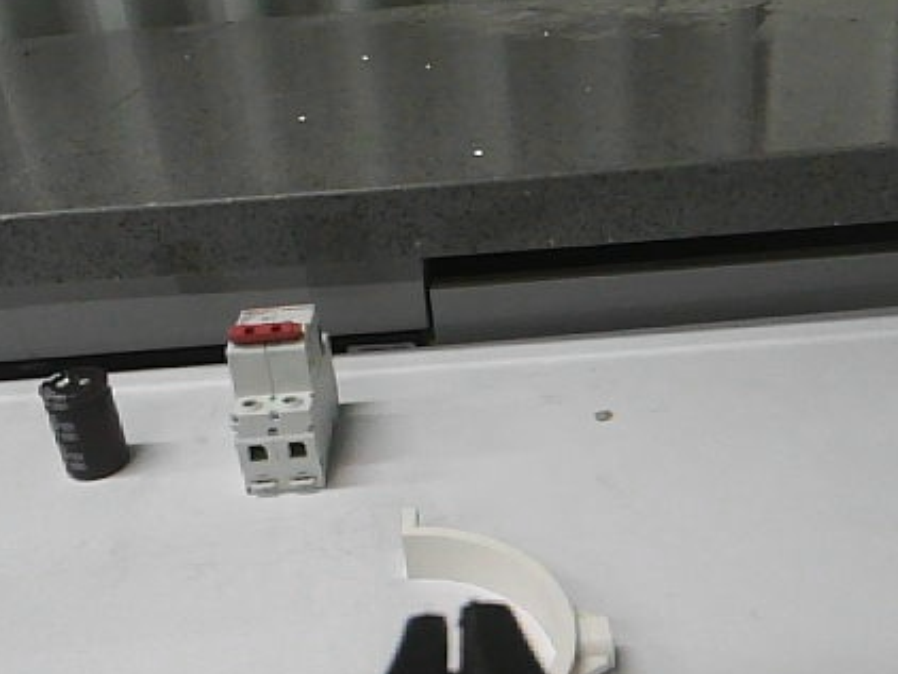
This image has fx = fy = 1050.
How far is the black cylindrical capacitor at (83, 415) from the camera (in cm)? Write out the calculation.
Physical size ~ 5.2 cm
Edges: (68, 369), (103, 476)
Apparent size = sqrt((103 - 68)**2 + (476 - 369)**2) = 113 px
Distance = focal length * physical size / apparent size = 1050 * 5.2 / 113 = 48.3 cm
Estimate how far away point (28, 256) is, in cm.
54.3
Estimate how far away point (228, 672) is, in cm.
37.3
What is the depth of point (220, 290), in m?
0.568
